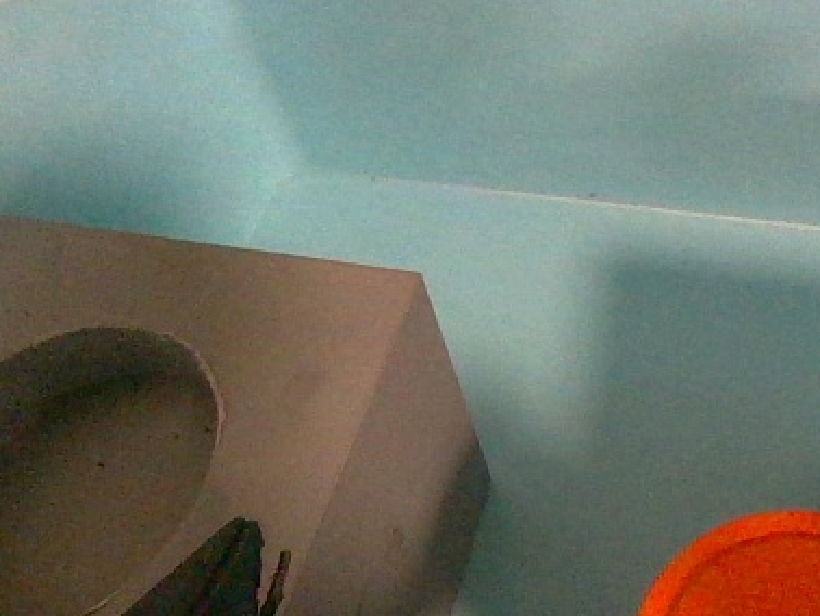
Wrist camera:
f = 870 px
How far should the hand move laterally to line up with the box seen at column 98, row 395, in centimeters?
8.1 cm left
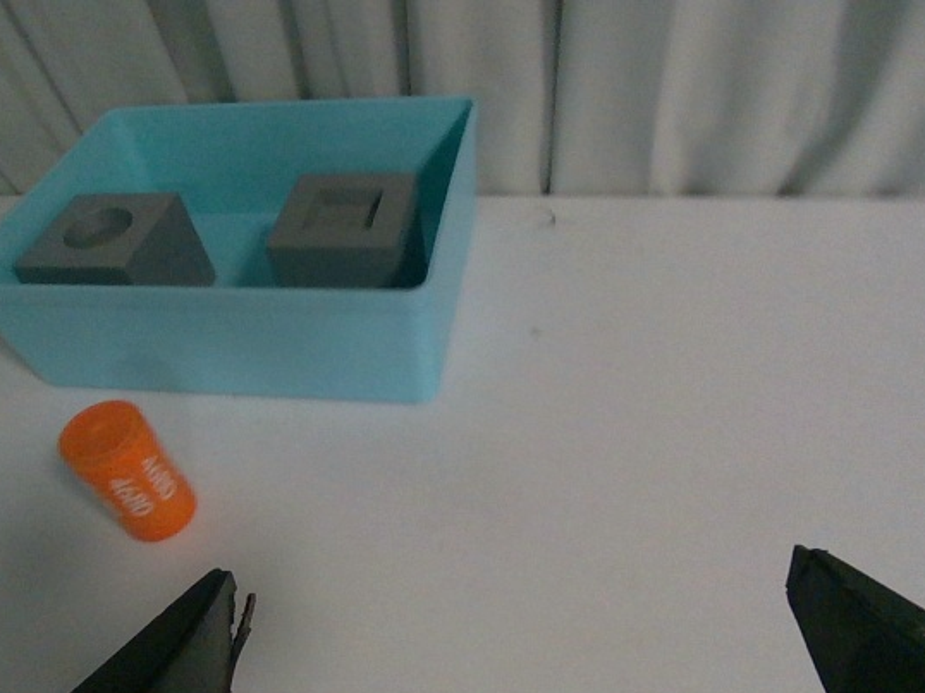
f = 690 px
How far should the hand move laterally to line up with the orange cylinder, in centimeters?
17.4 cm left
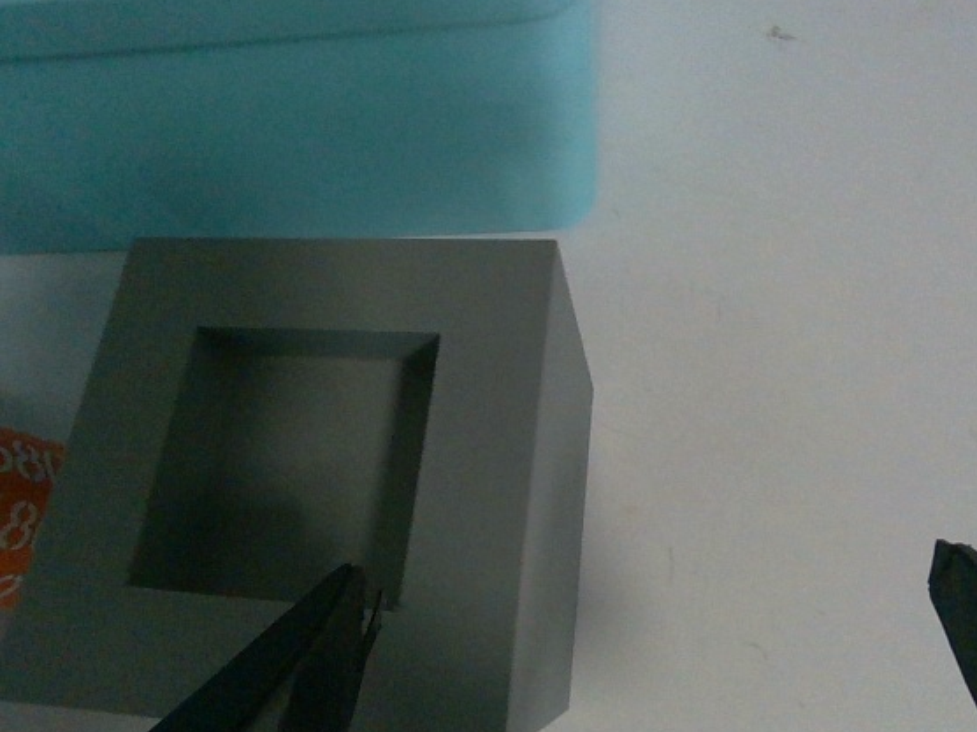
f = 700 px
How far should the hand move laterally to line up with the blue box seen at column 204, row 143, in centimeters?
10.3 cm left
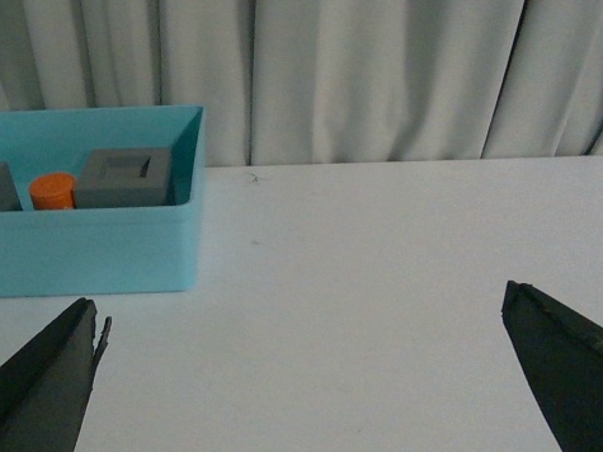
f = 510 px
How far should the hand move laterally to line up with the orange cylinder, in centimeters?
19.4 cm left
